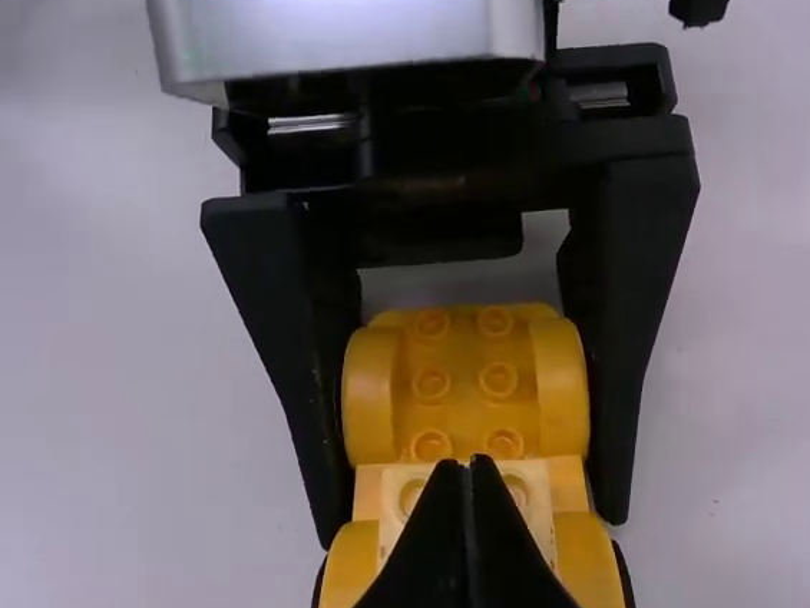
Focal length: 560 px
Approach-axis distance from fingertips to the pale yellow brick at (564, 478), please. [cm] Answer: 1.8 centimeters.
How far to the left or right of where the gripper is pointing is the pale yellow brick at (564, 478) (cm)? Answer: Right 2.1 centimeters.
